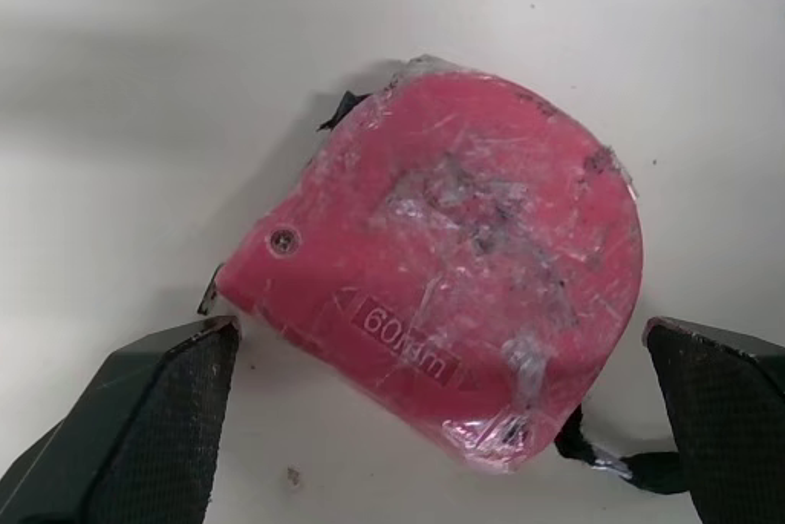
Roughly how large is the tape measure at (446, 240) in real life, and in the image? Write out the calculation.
True span ≈ 5.3 cm
Edges: (316, 154), (611, 351)
Apparent span = √((611 - 316)² + (351 - 154)²) = 355 px
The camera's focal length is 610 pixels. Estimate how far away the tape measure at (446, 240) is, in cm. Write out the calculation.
Depth = focal length · true span / apparent span = 610 · 5.3 / 355 = 9.1 cm
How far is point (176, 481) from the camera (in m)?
0.074
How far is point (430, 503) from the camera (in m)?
0.102
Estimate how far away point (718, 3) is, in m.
0.129
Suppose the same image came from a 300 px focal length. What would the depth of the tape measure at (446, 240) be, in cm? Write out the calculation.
Depth = focal length · true span / apparent span = 300 · 5.3 / 355 = 4.5 cm
